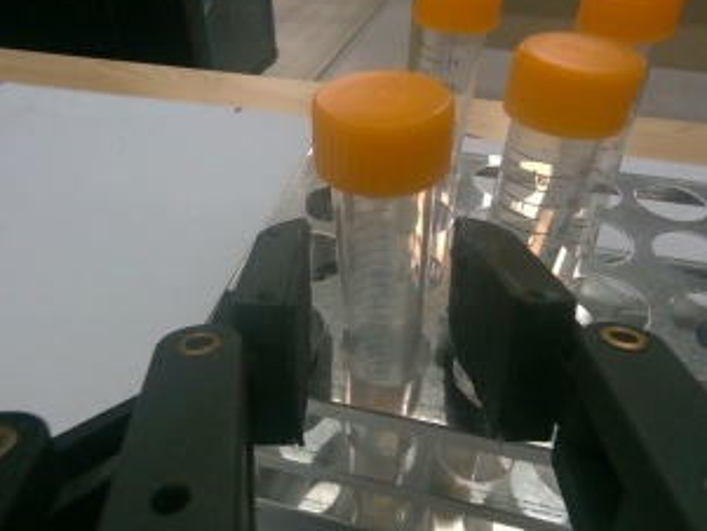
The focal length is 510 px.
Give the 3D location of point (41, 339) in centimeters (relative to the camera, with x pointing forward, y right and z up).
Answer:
(20.3, -12.6, -3.0)

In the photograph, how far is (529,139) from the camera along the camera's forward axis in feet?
0.292

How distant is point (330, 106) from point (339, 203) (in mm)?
14

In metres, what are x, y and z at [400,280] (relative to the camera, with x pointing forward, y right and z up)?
(0.081, 0.007, -0.002)

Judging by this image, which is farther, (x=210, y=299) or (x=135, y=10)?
(x=135, y=10)

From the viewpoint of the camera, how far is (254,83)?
42.9 centimetres

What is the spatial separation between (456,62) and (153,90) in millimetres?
360

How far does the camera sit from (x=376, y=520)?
5.58 inches

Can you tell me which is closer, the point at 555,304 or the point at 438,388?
the point at 555,304

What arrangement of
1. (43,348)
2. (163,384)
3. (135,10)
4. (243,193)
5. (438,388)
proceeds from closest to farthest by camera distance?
(163,384)
(438,388)
(43,348)
(243,193)
(135,10)

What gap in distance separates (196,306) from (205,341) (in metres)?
0.150

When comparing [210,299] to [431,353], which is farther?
[210,299]

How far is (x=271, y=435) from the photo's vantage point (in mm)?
81

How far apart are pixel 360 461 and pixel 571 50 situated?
0.305 feet

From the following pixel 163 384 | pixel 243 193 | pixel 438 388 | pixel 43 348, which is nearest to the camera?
pixel 163 384

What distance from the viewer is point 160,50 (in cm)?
135.8

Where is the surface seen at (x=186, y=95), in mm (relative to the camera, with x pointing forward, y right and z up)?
(412, -135, 138)

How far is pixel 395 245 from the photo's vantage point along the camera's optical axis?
0.074m

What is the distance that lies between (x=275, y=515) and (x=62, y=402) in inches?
3.56

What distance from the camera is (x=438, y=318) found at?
10.2 cm

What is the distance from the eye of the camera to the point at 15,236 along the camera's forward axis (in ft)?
0.823

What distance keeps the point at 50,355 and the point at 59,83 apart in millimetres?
328

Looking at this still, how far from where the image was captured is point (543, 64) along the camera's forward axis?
8.1 centimetres
